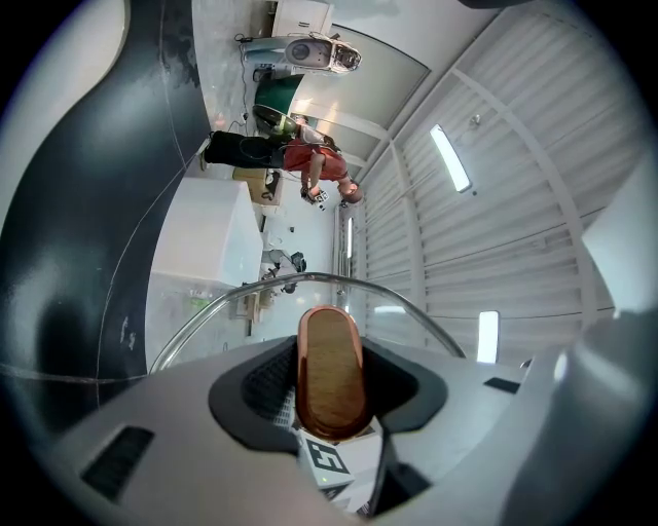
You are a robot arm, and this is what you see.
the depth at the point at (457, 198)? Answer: Approx. 1.57 metres.
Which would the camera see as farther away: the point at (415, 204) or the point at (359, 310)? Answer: The point at (359, 310).
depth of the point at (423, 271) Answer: Approx. 2.03 metres.
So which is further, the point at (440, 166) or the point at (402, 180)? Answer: The point at (402, 180).
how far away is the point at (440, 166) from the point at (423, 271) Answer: Approx. 1.60 metres.
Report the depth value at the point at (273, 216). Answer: Approx. 4.48 metres.
